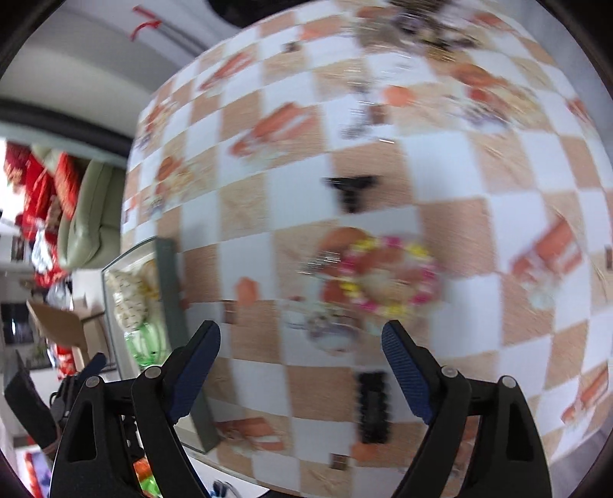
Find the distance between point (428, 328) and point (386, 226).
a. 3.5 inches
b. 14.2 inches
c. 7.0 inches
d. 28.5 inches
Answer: a
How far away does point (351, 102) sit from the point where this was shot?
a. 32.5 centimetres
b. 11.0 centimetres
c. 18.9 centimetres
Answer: c
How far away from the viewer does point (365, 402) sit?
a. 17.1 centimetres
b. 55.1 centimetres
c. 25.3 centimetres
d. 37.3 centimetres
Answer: a
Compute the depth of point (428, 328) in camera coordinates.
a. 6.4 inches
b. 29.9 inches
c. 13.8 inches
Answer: a
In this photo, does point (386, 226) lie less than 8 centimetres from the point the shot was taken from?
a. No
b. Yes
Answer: a
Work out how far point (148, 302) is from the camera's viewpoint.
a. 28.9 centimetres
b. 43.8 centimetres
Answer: a
